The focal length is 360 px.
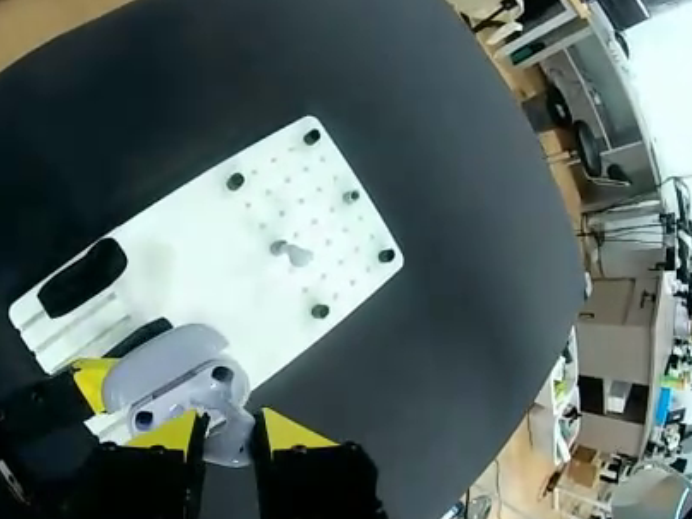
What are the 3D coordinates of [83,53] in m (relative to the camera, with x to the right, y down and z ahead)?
(-0.205, -0.186, 0.211)

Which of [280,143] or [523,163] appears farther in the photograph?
[523,163]

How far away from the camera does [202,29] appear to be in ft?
0.88

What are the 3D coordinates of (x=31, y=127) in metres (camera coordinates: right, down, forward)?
(-0.233, -0.113, 0.189)

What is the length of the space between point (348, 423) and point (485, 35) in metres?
1.84

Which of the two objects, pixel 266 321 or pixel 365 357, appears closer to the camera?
pixel 266 321

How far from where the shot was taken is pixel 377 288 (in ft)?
1.04

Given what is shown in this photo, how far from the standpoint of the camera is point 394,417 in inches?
13.17

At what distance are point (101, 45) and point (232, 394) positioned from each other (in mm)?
304

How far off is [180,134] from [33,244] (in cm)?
14.3

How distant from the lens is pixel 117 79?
0.23m

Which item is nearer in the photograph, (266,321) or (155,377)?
(155,377)

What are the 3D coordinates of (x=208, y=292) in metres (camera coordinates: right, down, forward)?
(-0.098, 0.023, 0.246)

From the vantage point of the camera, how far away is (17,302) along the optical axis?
0.565ft

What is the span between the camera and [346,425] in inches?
12.07

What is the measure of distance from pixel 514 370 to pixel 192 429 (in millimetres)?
454

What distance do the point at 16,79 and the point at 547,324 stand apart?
0.70 metres

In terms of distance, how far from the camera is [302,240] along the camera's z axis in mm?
286

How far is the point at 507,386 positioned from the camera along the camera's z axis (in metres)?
0.43

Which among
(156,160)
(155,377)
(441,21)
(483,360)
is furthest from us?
(441,21)

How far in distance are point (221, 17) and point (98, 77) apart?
0.433 feet

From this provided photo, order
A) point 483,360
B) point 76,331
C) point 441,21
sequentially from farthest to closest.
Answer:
1. point 441,21
2. point 483,360
3. point 76,331

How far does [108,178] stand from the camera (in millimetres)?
221
